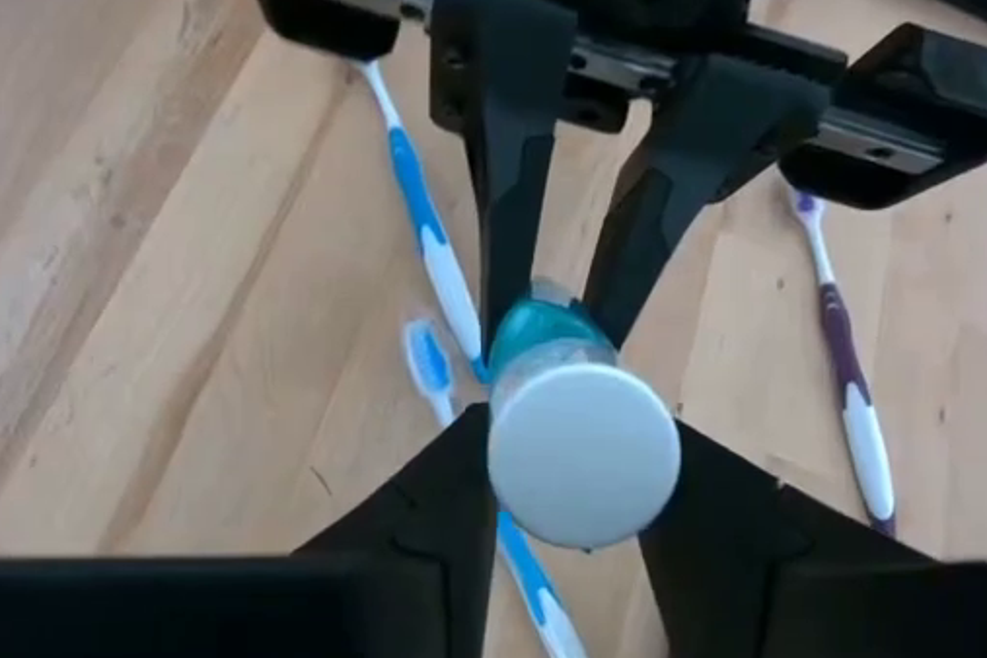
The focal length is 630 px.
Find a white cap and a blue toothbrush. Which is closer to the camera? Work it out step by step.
White cap: pixel (584, 456), depth ≈ 6.9 cm
Blue toothbrush: pixel (425, 355), depth ≈ 25.5 cm
Compare the depths: 6.9 < 25.5
Answer: white cap
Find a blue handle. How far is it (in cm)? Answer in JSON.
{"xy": [407, 170], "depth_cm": 27.5}
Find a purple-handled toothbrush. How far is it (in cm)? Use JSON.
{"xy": [867, 444], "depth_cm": 28.4}
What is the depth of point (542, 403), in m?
0.068
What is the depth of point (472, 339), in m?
0.260
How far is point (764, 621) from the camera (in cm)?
6.0
